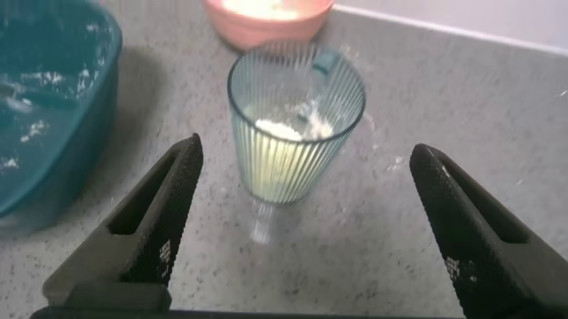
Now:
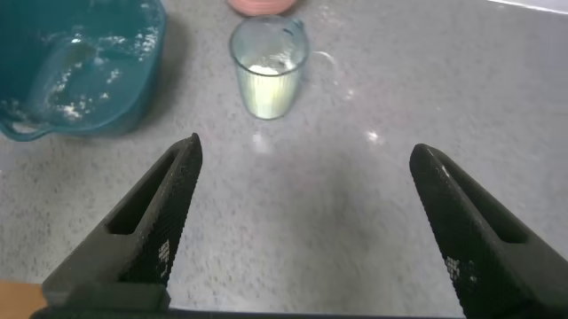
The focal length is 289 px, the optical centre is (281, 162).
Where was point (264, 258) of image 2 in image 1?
out of view
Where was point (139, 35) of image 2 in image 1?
[85, 71]
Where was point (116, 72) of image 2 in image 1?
[40, 125]
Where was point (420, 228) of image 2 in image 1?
out of view
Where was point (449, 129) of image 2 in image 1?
[543, 214]
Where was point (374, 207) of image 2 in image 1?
out of view
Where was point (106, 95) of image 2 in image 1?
[13, 162]
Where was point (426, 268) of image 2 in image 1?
out of view
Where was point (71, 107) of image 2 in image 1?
out of view
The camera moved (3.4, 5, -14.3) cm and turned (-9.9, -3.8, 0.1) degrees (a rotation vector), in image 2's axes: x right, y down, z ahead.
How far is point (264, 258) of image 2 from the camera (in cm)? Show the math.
Match in image 1: out of view, so can't triangulate
Depth by eye ~ 33.4 cm
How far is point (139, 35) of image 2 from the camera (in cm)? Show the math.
Match in image 1: (85, 71)
Lens distortion: small
With the camera's turn undone = (85, 71) rotated by (9.9, 3.8, -0.1) degrees = (99, 18)
Shift in x = 99 - 139 = -40 px
Pixels from centre = 99 - 281 = -182 px
Depth = (focal length * move right - pixels from centre * move ahead) / shift = (289 * 3.4 - (-182) * (-14.3)) / (-40) = (982.6 - 2602.6) / (-40) = -1620 / (-40) = 40.5 cm
